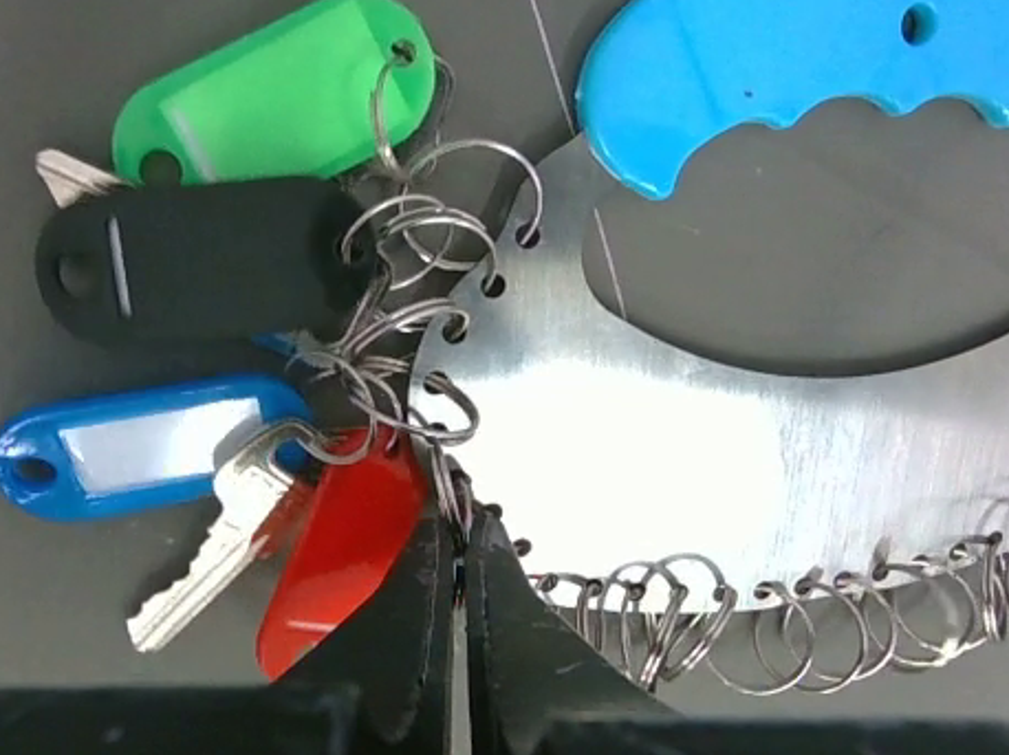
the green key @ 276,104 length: 46 mm
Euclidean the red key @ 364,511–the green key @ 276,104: 63 mm
